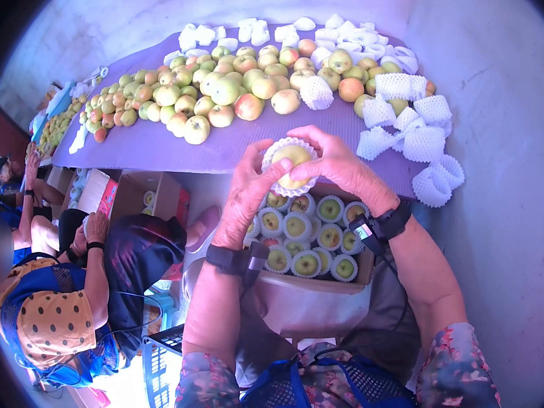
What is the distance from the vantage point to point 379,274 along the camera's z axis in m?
0.34

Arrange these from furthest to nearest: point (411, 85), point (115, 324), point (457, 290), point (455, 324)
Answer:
1. point (115, 324)
2. point (411, 85)
3. point (457, 290)
4. point (455, 324)

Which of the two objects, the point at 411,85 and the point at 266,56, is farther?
the point at 266,56

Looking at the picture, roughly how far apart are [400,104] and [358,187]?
0.31m

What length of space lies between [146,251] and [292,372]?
0.47 metres

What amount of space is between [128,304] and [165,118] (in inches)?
20.28

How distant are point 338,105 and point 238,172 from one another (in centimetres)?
31.6

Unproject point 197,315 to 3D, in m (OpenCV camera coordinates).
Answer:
(-0.111, 0.157, 0.255)

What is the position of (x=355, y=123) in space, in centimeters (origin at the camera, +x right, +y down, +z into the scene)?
(19.2, -19.1, 43.3)

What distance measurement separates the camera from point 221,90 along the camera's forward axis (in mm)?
401

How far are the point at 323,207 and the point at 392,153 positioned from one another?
11.18 inches

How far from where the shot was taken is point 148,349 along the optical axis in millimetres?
452

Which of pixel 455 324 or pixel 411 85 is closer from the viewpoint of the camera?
pixel 455 324

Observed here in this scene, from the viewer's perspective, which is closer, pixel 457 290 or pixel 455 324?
pixel 455 324

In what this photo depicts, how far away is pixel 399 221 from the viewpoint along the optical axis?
232 millimetres

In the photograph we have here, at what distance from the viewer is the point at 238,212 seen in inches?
10.64

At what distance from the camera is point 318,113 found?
44.4 cm

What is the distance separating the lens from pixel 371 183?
0.25 metres

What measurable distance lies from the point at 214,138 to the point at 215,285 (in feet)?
1.11

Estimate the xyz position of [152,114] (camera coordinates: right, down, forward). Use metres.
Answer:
(-0.353, -0.260, 0.498)

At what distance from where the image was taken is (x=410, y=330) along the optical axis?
0.818 ft

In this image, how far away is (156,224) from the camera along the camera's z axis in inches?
20.82

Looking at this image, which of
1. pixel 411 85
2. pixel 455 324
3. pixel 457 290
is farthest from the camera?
pixel 411 85
